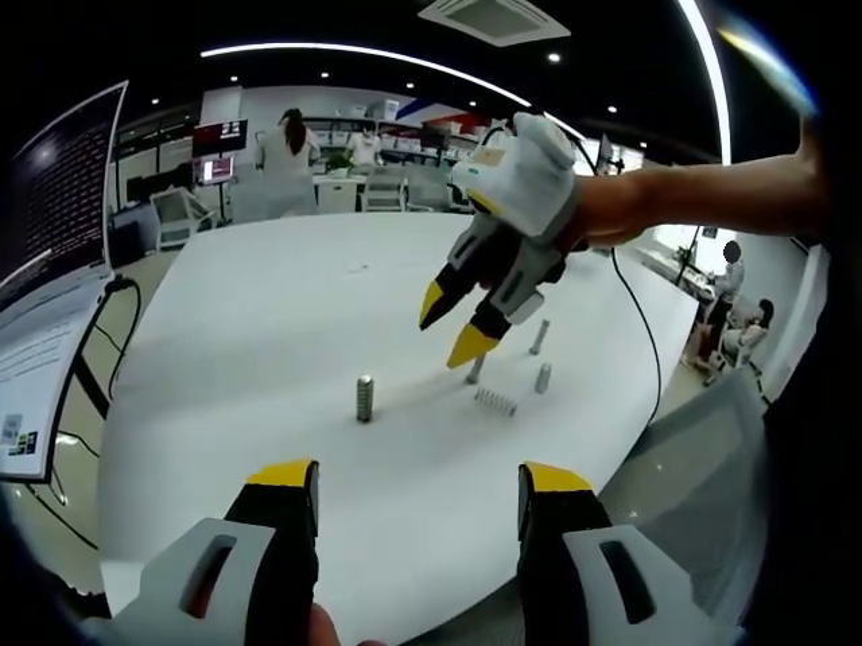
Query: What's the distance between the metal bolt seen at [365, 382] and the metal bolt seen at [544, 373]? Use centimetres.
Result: 25.1
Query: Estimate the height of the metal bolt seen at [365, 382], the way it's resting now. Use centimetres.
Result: 5.7
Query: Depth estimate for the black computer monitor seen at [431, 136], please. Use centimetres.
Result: 355.8
